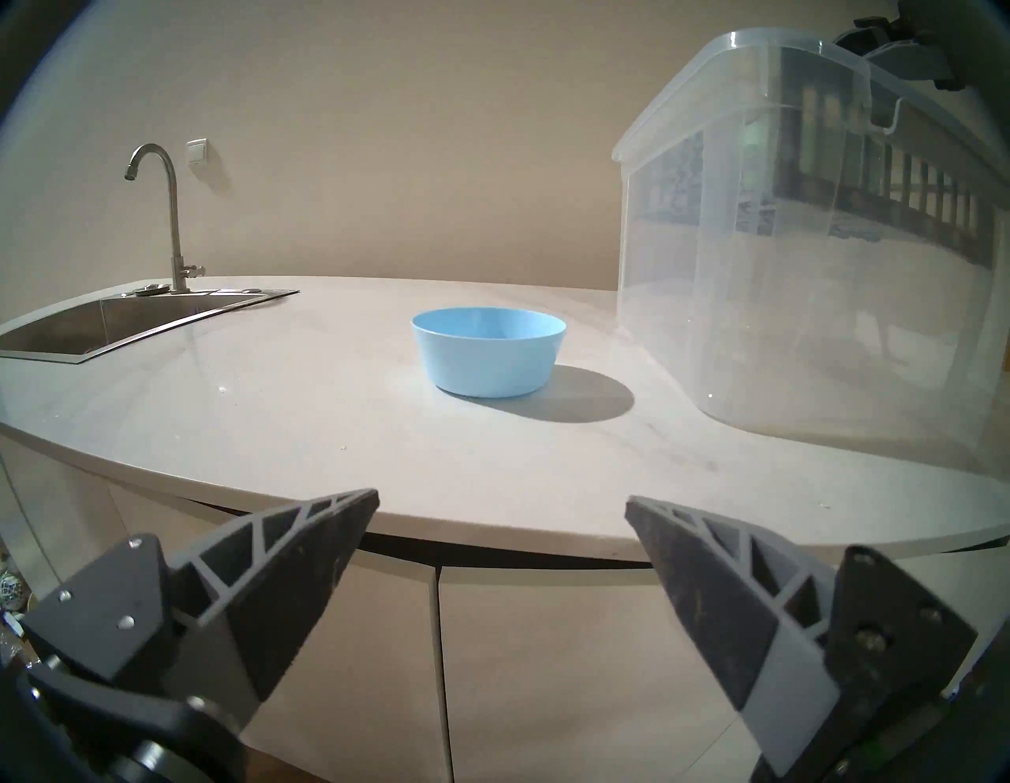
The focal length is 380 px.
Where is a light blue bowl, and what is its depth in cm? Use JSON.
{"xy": [478, 352], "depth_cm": 24.6}
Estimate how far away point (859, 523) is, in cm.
15.3
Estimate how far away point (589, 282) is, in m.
1.16
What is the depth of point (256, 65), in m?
0.91
